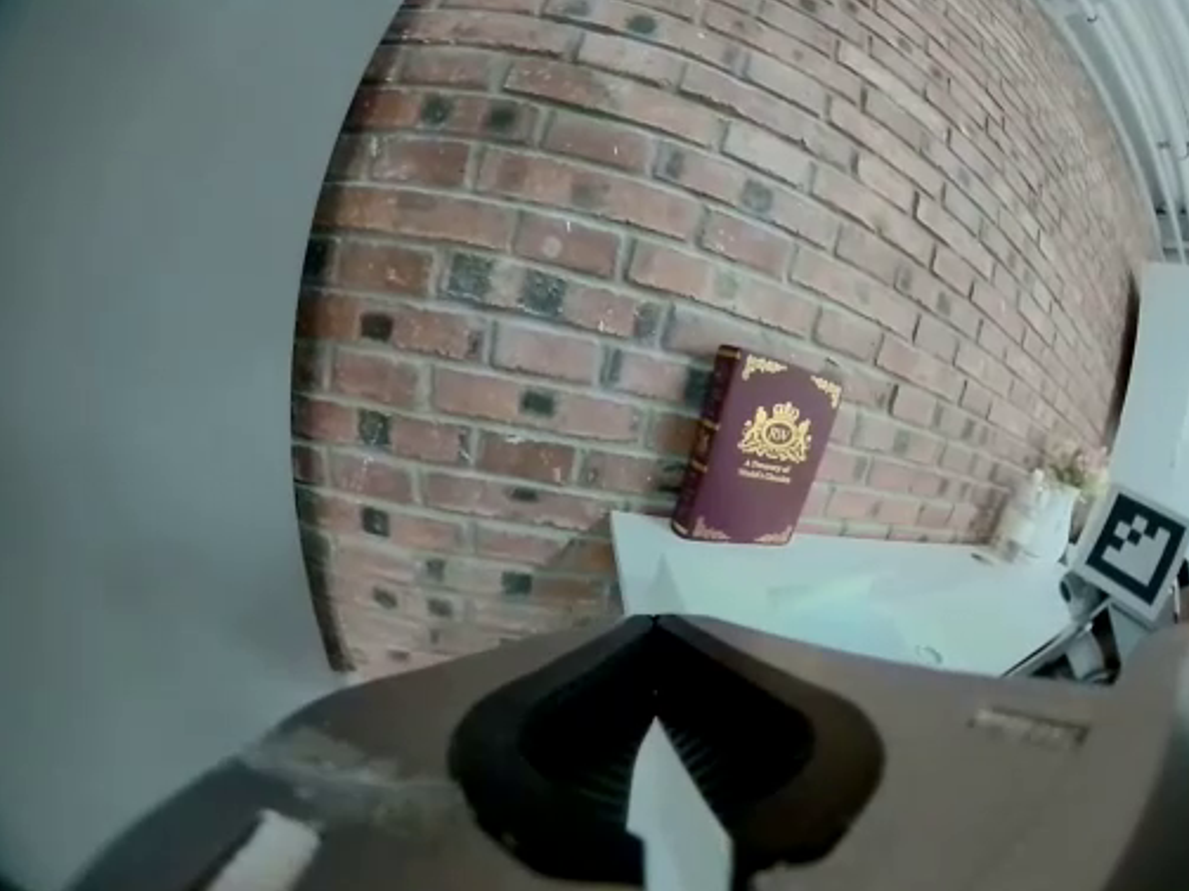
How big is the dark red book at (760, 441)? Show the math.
True size ≈ 21.2 cm
Edges: (733, 540), (782, 362)
Apparent size = √((782 − 733)² + (540 − 362)²) = 185 px
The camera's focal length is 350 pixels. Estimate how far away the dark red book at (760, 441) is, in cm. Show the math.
Distance from the camera = focal length × true size / apparent size = 350 × 21.2 / 185 = 40.1 cm
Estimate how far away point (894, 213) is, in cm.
38.9
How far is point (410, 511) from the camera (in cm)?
37.1
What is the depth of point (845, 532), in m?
0.52
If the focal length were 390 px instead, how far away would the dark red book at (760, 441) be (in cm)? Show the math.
Distance from the camera = focal length × true size / apparent size = 390 × 21.2 / 185 = 44.7 cm
